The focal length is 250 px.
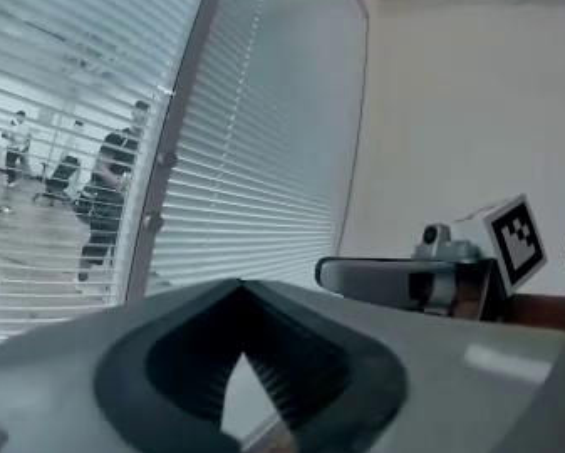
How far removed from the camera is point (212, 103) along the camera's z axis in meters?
0.446

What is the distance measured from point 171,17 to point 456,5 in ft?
6.183

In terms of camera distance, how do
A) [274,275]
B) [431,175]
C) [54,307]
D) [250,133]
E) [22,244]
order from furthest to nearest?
[431,175] → [274,275] → [250,133] → [54,307] → [22,244]

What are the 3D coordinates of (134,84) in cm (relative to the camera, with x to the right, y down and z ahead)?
(-22.9, -21.2, 30.7)

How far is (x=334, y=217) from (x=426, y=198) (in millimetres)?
492

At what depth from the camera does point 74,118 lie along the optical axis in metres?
0.253

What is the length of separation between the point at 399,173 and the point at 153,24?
1294 mm

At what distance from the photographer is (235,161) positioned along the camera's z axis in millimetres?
553

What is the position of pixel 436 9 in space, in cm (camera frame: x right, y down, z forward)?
(109.6, -130.6, 116.4)

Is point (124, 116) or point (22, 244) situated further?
point (124, 116)

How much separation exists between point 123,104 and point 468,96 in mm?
1603

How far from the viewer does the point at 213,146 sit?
483 millimetres

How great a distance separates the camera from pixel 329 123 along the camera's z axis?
0.942 m

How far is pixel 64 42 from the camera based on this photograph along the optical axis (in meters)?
0.199

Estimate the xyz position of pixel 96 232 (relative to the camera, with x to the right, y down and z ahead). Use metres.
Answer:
(-0.278, 0.024, 0.330)

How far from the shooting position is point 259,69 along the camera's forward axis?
536 millimetres

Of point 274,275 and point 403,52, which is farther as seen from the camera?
point 403,52

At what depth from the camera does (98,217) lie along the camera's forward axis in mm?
326

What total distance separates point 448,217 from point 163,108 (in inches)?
52.22

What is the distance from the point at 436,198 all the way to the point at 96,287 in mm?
1385

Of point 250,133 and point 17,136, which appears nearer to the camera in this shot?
point 17,136

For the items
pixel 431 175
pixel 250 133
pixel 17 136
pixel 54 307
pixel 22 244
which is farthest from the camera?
pixel 431 175

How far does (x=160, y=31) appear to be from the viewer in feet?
0.997
